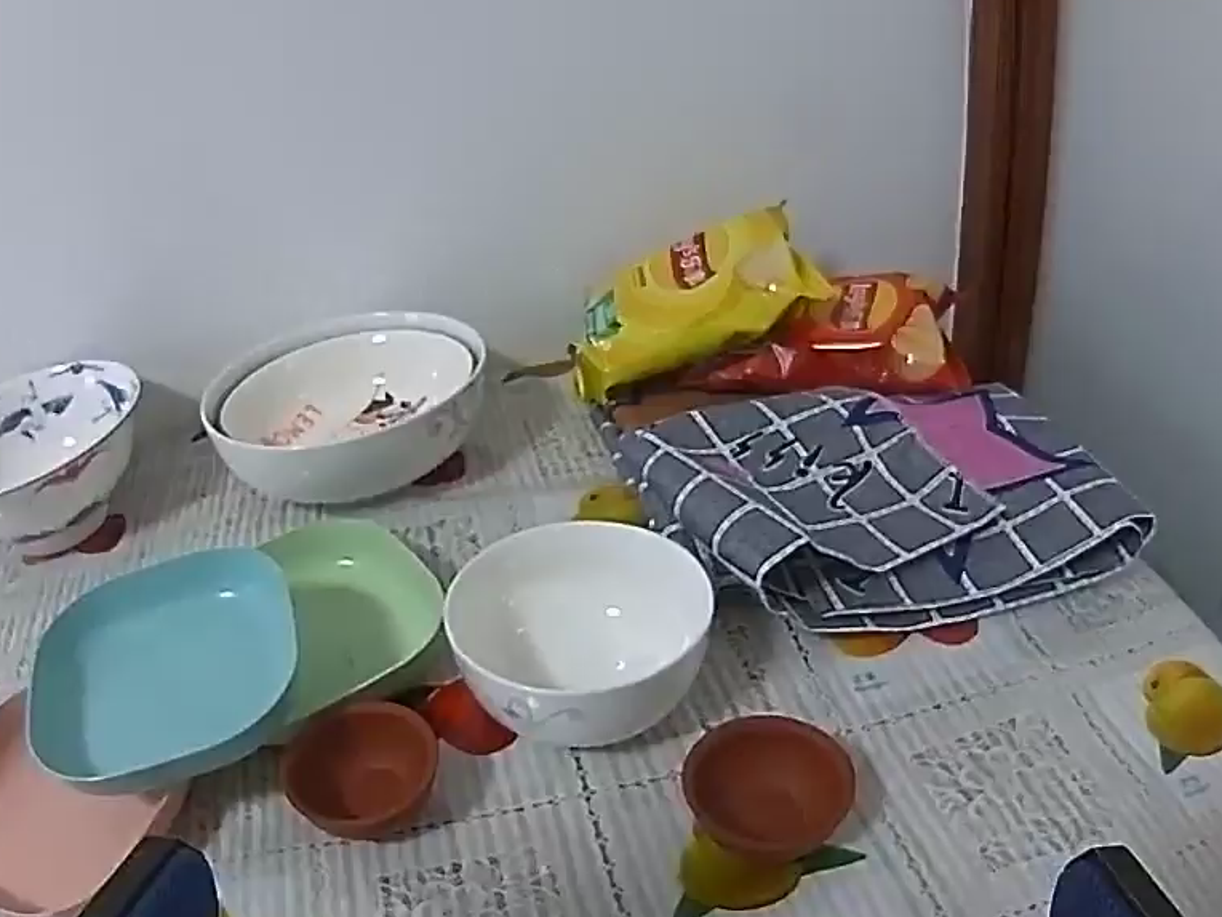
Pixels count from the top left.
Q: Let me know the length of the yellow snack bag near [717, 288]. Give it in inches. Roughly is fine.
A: ~7 in
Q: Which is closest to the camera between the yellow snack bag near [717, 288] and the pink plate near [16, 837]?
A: The pink plate
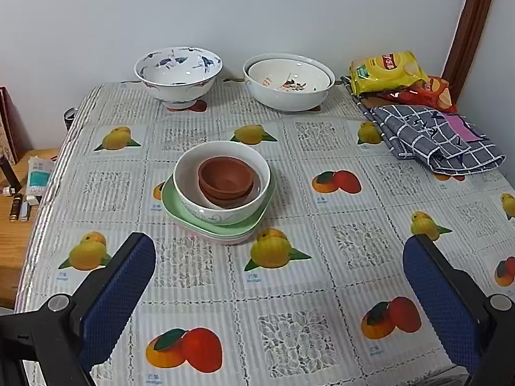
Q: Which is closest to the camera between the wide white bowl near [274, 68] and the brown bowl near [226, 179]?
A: The brown bowl
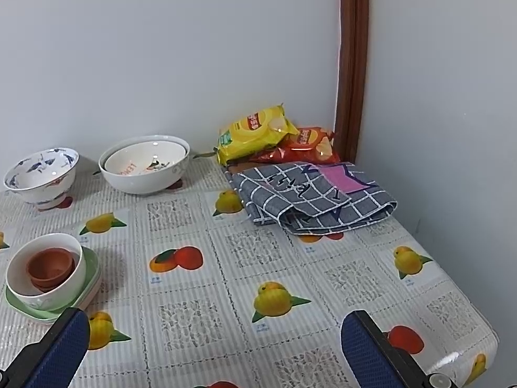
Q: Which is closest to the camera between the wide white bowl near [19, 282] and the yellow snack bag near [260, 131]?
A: The wide white bowl
